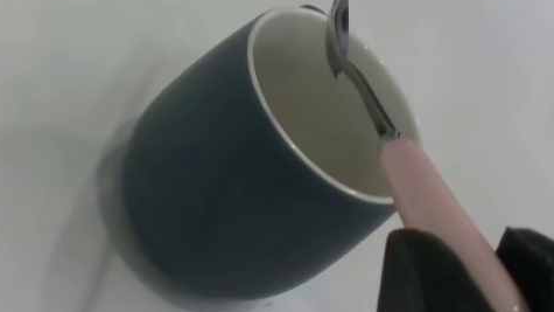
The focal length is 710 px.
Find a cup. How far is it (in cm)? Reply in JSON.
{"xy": [254, 182], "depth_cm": 23.0}
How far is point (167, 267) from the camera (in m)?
0.28
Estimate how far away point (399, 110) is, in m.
0.27
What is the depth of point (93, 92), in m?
0.32
